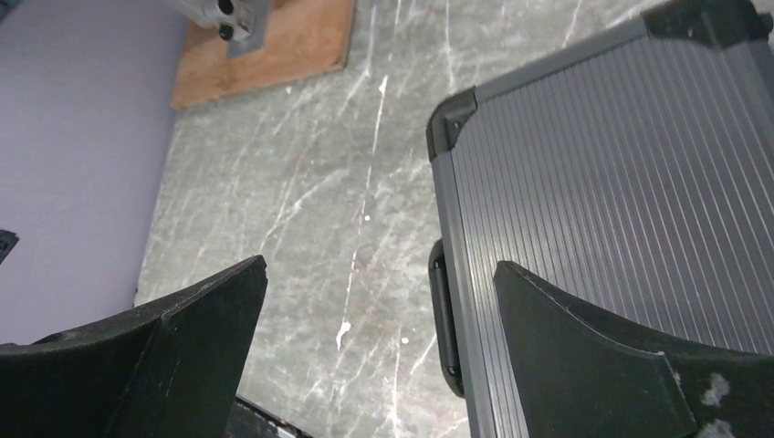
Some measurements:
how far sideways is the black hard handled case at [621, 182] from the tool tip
About 14.0 cm right, I think.
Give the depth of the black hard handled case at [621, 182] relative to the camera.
It's roughly 23.3 cm from the lens.
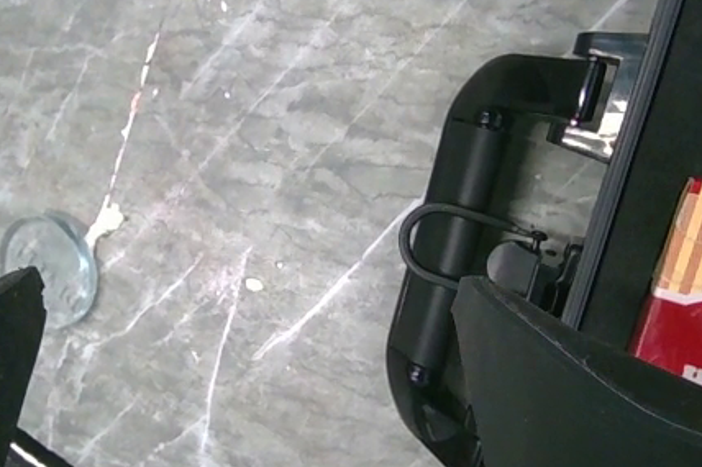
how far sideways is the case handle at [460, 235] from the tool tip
About 7.0 cm right, I think.
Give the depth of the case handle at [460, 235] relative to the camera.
It's roughly 24.5 cm from the lens.
